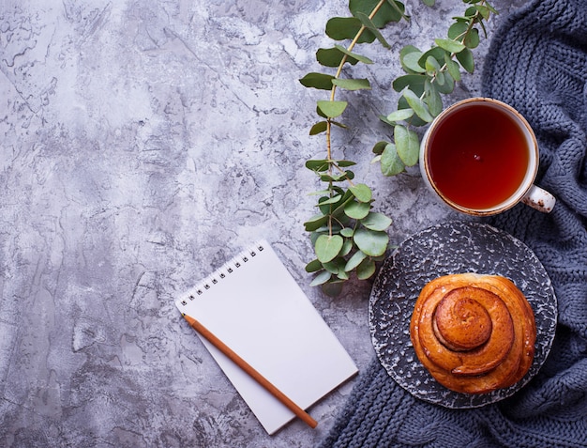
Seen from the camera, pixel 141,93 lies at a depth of 35.4 in.
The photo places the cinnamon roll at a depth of 31.9 in.
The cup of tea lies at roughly 33.2 in from the camera.
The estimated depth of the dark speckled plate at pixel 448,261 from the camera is 34.3 in.
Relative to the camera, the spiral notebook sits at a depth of 34.8 in.
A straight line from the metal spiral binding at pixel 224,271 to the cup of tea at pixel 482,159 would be 10.4 in long.
